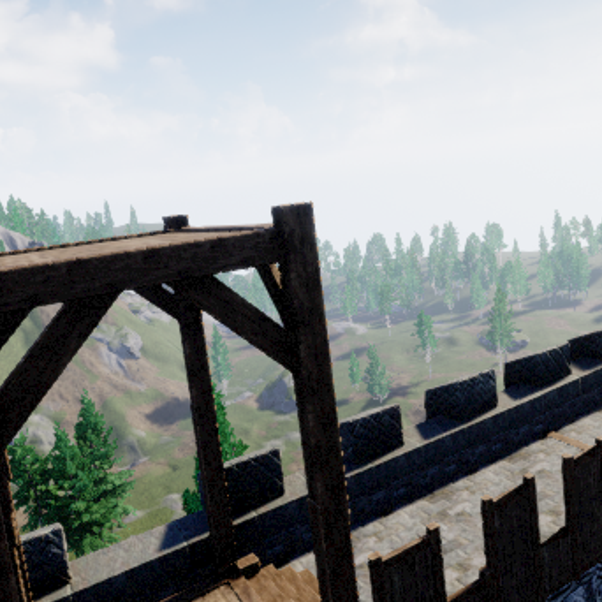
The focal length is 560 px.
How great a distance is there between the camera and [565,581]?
972 centimetres

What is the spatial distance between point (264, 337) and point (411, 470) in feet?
27.6

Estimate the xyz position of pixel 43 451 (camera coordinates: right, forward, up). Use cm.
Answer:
(-3612, 8205, -2086)

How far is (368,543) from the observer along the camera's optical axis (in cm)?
1129

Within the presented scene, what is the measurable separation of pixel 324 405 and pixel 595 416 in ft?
41.0

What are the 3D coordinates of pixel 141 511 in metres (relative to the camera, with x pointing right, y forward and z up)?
(-18.30, 67.66, -24.07)

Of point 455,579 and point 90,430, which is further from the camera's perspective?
point 90,430

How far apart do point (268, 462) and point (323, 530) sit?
548 centimetres

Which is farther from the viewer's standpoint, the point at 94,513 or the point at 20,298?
the point at 94,513

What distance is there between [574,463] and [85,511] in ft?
131

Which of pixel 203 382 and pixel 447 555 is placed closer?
pixel 203 382

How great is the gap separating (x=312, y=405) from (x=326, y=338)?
66 centimetres

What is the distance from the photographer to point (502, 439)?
1391 cm

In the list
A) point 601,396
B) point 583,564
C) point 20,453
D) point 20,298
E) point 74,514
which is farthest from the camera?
point 74,514

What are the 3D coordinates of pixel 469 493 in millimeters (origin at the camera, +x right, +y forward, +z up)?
(3669, 12475, -4148)

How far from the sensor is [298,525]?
11295 millimetres

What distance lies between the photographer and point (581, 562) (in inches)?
390

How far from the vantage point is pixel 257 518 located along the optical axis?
10.8m

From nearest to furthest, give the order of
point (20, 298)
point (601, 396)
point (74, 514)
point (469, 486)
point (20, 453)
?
point (20, 298), point (469, 486), point (601, 396), point (20, 453), point (74, 514)

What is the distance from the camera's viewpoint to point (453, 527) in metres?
11.4

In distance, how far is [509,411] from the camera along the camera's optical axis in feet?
45.7

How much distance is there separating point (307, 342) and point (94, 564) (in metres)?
7.09

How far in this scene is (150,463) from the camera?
80644 millimetres
